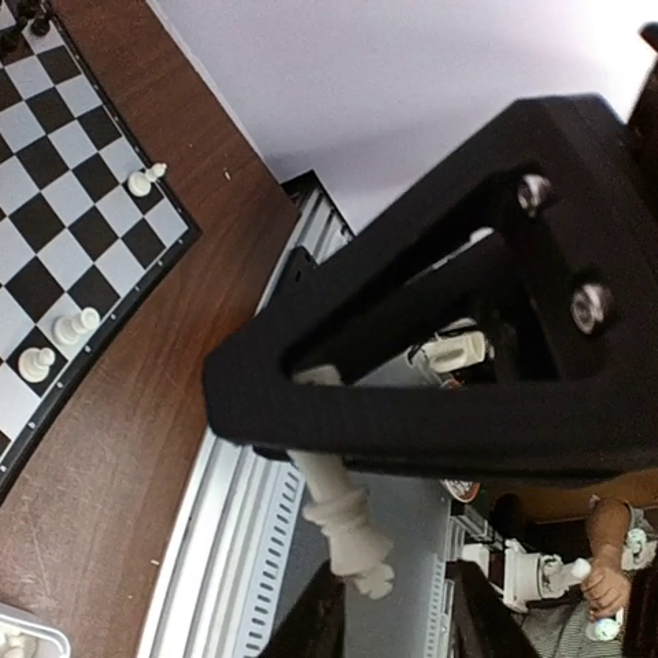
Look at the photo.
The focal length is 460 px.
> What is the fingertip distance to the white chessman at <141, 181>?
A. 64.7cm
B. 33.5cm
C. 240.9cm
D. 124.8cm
B. 33.5cm
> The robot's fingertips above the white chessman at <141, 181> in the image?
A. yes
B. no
B. no
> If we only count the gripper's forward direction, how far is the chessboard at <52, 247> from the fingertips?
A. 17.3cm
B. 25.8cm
A. 17.3cm
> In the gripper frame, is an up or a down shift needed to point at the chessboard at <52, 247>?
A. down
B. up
B. up
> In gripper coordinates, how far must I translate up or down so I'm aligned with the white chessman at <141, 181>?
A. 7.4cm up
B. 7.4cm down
A. 7.4cm up
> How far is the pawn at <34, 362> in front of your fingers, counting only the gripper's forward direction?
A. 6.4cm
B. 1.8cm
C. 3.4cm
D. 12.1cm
D. 12.1cm
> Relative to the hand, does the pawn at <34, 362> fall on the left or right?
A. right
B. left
B. left
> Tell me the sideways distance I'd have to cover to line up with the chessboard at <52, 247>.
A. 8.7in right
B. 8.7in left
B. 8.7in left
